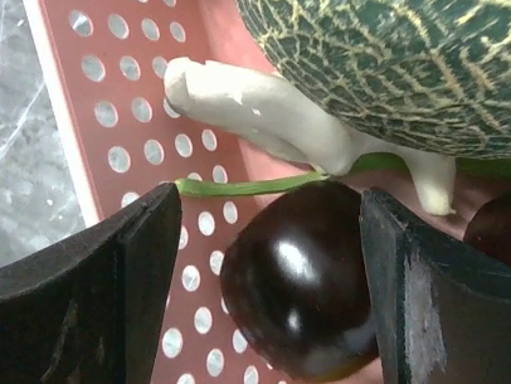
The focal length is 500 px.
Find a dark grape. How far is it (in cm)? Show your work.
Position in the image: (298, 278)
Endpoints: (285, 194), (307, 381)
Span in pixels = sqrt((307 - 285)^2 + (381 - 194)^2) = 188 px
Actual span: about 6.1 cm
Depth = focal length * actual span / span in pixels = 500 * 6.1 / 188 = 16.2 cm
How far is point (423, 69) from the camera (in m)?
0.080
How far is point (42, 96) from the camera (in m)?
0.264
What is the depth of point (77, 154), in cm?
14.8
